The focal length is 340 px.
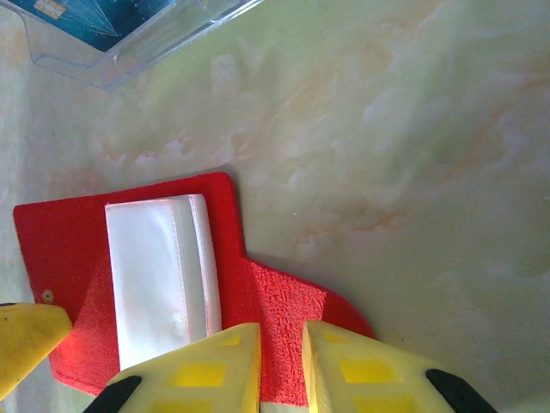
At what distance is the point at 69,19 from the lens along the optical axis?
0.450 feet

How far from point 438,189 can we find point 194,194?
78 mm

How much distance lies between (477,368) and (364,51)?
78 millimetres

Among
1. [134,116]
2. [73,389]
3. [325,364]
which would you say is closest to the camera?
[325,364]

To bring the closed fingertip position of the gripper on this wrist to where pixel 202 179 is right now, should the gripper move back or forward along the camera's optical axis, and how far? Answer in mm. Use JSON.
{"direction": "forward", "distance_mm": 27}

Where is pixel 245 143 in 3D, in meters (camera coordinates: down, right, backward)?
(-0.021, -0.011, -0.110)

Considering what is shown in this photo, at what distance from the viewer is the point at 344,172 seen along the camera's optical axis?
0.089m

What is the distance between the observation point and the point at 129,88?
154 mm

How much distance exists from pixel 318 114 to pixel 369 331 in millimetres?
60

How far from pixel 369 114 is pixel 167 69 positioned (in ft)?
0.297

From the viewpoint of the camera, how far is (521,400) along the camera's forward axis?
0.068 metres

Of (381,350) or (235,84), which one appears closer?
(381,350)

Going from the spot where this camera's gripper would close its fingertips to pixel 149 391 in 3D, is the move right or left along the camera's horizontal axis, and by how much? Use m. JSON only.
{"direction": "left", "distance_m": 0.024}

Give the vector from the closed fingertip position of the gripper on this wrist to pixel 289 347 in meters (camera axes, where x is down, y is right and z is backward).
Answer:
(0.006, 0.002, -0.008)

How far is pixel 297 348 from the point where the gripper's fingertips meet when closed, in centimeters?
1.0

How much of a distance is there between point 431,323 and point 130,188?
13.8 centimetres

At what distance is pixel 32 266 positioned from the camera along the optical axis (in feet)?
0.662

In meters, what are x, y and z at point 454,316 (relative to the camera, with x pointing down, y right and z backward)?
(0.024, 0.040, -0.075)

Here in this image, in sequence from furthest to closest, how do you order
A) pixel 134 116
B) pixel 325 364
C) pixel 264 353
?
pixel 134 116, pixel 264 353, pixel 325 364

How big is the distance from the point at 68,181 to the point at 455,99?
21.3 centimetres

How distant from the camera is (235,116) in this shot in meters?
0.113

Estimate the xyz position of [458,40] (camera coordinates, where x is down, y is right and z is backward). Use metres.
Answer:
(-0.035, 0.039, -0.071)

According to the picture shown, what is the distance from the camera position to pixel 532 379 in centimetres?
6.6

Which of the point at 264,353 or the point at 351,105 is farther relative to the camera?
the point at 264,353

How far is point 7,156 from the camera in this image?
28.1 cm

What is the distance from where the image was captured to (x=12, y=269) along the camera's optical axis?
0.294 meters
